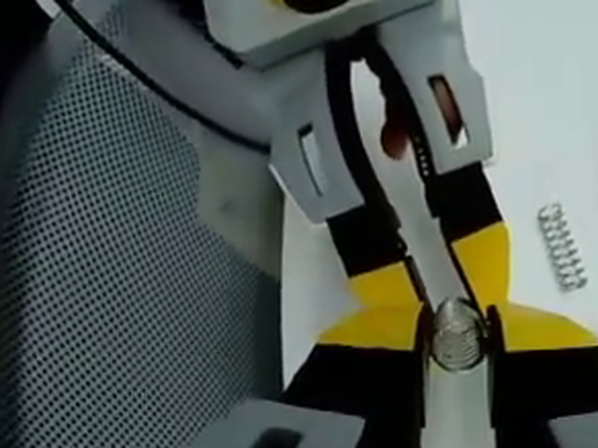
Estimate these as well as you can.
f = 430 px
What's the z-distance of the spot at x=302, y=91 from the camera in inches? Digits only.
5.7

How much distance separates the camera from the spot at x=441, y=136 in inches? Digits only.
5.5

I'm checking: the spot at x=566, y=174 further than 6 inches from the camera?
yes

Looking at this photo, what's the depth of the loose spring @ x=560, y=244 in inches? Digits only.
8.5

Give me the depth of the spot at x=435, y=197. (in inches) Digits only.
5.6

Estimate how far from the lens the spot at x=277, y=68 is. (in inches) Digits only.
5.7

